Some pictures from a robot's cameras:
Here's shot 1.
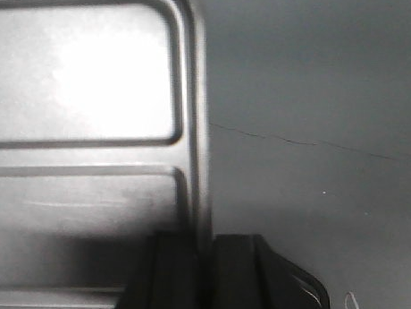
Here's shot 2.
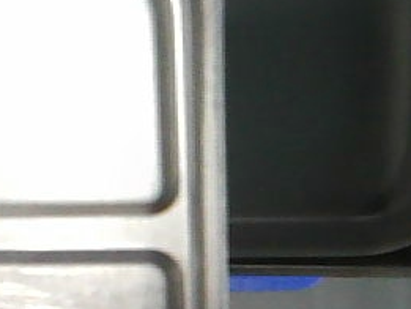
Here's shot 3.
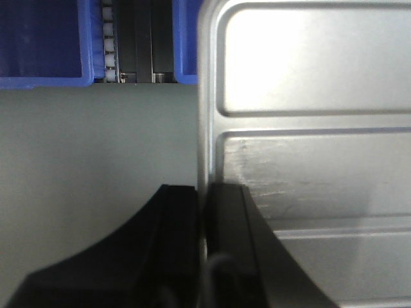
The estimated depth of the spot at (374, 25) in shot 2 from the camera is 0.252 m.
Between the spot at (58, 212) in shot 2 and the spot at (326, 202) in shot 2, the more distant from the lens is the spot at (326, 202) in shot 2.
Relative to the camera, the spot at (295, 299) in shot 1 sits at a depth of 0.084 m.
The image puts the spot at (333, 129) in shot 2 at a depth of 0.253 m.
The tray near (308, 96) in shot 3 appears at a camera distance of 0.118 m.
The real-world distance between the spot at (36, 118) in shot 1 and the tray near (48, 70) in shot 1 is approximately 0.013 m.
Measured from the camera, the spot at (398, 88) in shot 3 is 0.119 m away.
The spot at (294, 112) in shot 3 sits 0.119 m from the camera.
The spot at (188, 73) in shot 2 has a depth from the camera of 0.123 m.
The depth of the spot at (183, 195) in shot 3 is 0.107 m.
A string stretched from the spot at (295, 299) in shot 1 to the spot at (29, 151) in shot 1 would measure 0.077 m.
